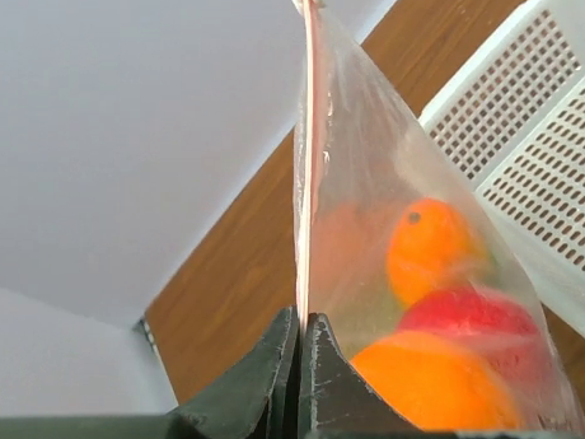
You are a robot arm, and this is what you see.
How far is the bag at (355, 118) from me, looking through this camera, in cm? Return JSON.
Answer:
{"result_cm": 20.0}
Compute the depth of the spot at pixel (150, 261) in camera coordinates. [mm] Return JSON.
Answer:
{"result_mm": 830}
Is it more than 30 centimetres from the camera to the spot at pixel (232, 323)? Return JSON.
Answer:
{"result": true}
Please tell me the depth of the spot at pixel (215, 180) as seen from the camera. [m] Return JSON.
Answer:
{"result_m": 0.813}
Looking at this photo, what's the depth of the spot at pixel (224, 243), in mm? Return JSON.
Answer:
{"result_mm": 794}
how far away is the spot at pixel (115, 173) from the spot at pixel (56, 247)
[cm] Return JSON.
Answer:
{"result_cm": 14.0}
